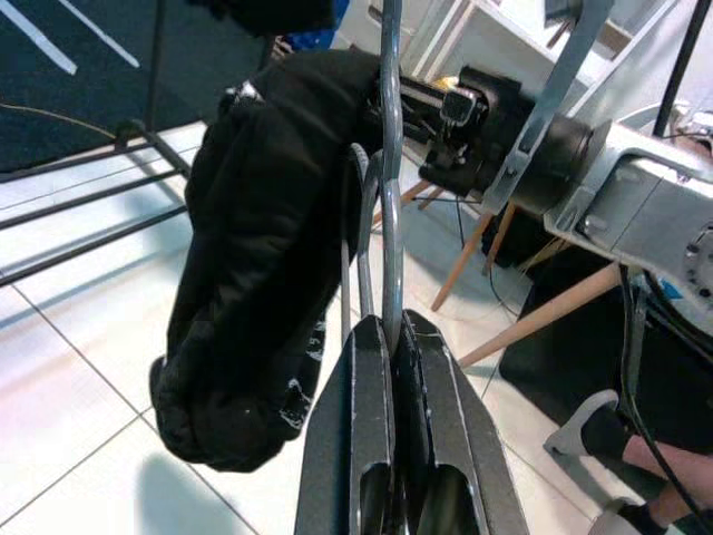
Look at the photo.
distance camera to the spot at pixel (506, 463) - 6.9 centimeters
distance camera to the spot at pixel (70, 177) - 103.4 centimeters
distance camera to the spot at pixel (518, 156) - 20.2 centimeters
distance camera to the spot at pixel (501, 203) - 22.3 centimeters
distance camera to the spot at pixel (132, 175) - 112.3 centimeters
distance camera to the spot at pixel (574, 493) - 117.2 centimeters
